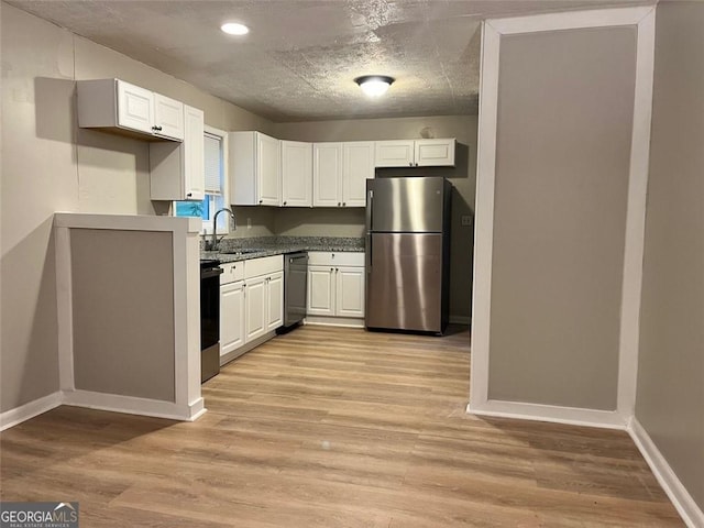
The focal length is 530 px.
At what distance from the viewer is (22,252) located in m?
3.05

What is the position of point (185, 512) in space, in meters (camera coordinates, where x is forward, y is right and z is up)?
(2.15, -0.68, -1.01)

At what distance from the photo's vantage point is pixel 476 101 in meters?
5.24

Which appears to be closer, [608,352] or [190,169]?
[608,352]

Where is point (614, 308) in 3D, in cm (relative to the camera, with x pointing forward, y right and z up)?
(304, 150, -26)

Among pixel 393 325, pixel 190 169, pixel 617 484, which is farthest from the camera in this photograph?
pixel 393 325

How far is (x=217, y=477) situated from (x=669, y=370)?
2149 mm

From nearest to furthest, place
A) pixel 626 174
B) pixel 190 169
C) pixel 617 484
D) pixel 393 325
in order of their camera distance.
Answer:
pixel 617 484 → pixel 626 174 → pixel 190 169 → pixel 393 325

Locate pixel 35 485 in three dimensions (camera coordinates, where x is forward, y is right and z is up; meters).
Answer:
(2.33, -1.39, -0.97)

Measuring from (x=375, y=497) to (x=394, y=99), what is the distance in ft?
12.9

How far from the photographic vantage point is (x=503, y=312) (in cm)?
320

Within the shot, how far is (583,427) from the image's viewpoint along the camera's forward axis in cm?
308

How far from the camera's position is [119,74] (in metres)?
3.75

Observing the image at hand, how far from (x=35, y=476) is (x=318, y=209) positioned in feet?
14.7

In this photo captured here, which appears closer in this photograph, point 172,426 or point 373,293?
point 172,426

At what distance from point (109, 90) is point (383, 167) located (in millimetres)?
3212

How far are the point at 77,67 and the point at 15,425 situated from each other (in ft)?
7.22

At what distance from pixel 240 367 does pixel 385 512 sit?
2292mm

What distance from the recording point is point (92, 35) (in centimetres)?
339

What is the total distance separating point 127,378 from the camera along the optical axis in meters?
3.25

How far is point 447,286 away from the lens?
5.79 m

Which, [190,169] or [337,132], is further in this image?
[337,132]

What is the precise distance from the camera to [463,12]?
2975mm
